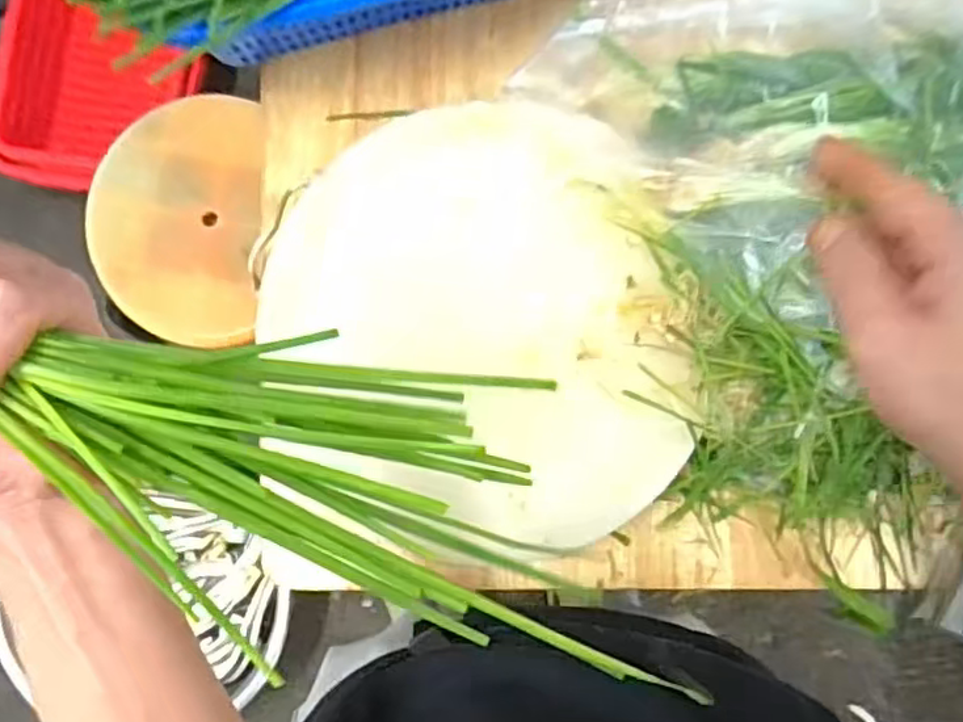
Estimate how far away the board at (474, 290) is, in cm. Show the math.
Endpoints: (531, 101), (531, 547)
Physical span ≈ 34.8 cm
Apparent span = 547 - 101 = 446 px
Focal length ≈ 800 px
Distance = focal length * physical span / apparent span = 800 * 34.8 / 446 = 62.4 cm
